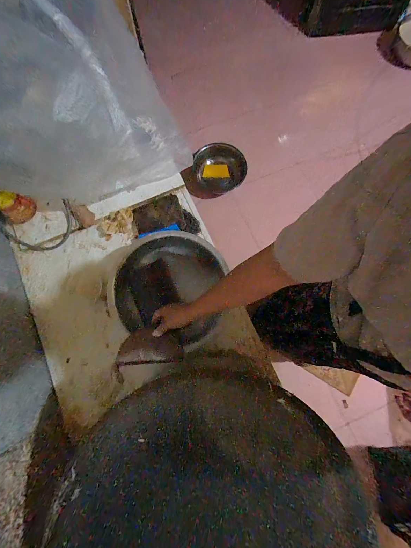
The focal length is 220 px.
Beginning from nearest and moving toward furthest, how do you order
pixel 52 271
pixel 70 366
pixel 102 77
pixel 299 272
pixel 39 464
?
pixel 299 272, pixel 39 464, pixel 102 77, pixel 70 366, pixel 52 271

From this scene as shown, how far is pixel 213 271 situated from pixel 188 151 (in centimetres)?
43.1

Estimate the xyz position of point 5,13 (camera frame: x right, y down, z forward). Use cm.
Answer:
(-40.9, -53.3, 46.4)

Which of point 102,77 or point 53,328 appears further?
point 53,328

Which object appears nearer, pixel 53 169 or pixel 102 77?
pixel 102 77

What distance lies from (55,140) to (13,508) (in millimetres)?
815

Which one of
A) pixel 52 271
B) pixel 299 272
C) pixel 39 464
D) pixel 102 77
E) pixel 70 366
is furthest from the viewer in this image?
pixel 52 271

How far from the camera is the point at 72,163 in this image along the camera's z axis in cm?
66.2

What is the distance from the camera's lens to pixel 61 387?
61.5 centimetres

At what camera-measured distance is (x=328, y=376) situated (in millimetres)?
1081

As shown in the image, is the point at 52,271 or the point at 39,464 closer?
the point at 39,464

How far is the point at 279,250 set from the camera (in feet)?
1.22

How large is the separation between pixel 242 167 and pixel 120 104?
14.62 inches

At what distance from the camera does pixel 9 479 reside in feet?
1.41

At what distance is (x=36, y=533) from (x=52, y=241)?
694mm

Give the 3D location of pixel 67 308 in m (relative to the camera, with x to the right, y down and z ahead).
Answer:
(-0.440, 0.110, 0.712)

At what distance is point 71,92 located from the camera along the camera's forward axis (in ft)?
1.80

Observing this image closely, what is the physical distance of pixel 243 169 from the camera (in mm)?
697

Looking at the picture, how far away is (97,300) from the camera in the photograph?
0.73 metres

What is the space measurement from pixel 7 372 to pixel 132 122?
0.74m

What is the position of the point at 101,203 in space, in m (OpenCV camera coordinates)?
(-0.345, -0.233, 0.740)

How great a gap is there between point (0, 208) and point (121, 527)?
833 mm

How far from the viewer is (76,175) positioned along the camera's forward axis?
2.249ft
